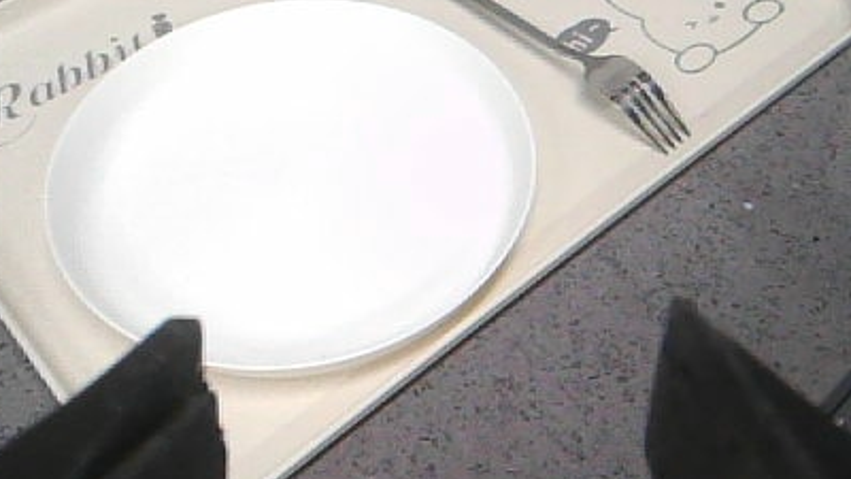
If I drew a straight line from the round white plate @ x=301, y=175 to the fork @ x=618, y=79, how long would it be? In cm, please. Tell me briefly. A string stretched from the round white plate @ x=301, y=175 to the fork @ x=618, y=79 would measure 13.4 cm.
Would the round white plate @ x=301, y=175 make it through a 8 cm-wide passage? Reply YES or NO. NO
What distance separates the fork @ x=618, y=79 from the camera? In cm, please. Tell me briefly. The estimated depth of the fork @ x=618, y=79 from the camera is 42.5 cm.
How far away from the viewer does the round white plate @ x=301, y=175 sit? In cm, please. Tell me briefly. In camera coordinates, the round white plate @ x=301, y=175 has a depth of 41.1 cm.
